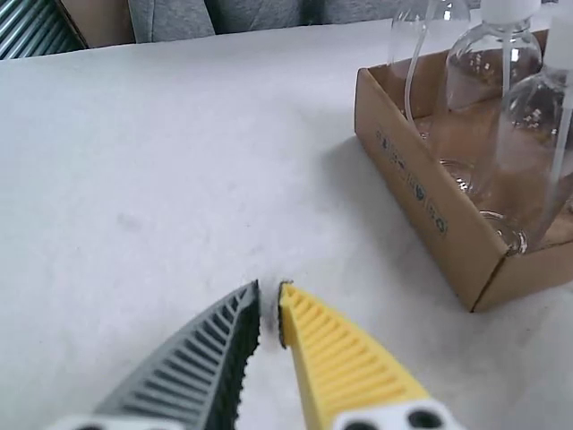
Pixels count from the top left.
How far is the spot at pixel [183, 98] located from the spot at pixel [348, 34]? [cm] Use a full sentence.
Taking depth into account, the spot at pixel [183, 98] and the spot at pixel [348, 34] are 18.5 cm apart.

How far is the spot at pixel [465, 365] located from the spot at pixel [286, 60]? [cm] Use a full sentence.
Taking depth into account, the spot at pixel [465, 365] and the spot at pixel [286, 60] are 30.8 cm apart.

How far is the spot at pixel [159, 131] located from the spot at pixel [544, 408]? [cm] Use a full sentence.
Taking depth into account, the spot at pixel [159, 131] and the spot at pixel [544, 408] are 30.3 cm apart.

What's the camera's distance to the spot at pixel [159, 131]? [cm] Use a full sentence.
The z-distance from the camera to the spot at pixel [159, 131] is 32.7 cm.

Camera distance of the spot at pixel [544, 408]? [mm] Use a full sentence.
Seen from the camera, the spot at pixel [544, 408] lies at a depth of 170 mm.

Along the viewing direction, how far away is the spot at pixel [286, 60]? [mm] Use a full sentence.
The distance between the lens and the spot at pixel [286, 60] is 389 mm.

